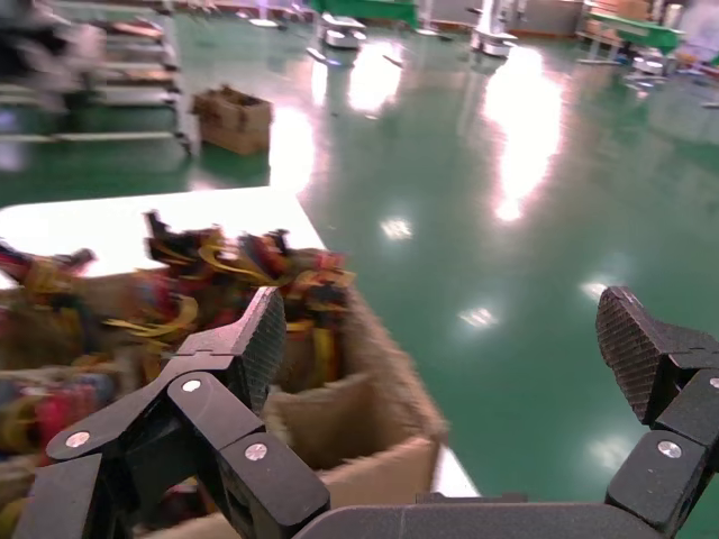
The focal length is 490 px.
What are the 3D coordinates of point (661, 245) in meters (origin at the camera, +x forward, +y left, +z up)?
(2.591, -1.693, 0.137)

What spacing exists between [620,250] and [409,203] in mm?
1165

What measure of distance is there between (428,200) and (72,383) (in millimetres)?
2532

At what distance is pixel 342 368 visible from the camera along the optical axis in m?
0.467

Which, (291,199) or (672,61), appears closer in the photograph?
(291,199)

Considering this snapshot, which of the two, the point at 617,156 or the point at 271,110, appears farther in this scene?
the point at 617,156

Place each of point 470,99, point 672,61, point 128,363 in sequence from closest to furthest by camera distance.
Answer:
point 128,363, point 470,99, point 672,61

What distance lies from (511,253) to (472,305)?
51.7 cm

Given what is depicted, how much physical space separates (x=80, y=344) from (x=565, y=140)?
4.121 metres

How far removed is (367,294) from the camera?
199.1cm

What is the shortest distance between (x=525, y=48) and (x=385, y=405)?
7.943m

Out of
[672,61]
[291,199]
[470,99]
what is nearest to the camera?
[291,199]

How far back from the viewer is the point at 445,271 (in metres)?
2.184

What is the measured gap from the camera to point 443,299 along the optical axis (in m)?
2.015

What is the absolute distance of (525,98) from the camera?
4.818 metres

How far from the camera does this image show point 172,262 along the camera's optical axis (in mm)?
465

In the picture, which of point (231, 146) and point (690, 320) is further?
point (231, 146)

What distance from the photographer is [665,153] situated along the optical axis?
3.956 m

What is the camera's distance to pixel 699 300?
85.74 inches

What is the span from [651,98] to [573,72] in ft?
3.553

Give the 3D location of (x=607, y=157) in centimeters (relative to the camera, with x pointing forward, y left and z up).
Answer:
(368.1, -194.8, 88.2)

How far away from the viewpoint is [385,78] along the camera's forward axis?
488.1 cm

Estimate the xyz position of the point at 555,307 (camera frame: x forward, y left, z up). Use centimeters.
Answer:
(203.4, -84.4, -16.1)
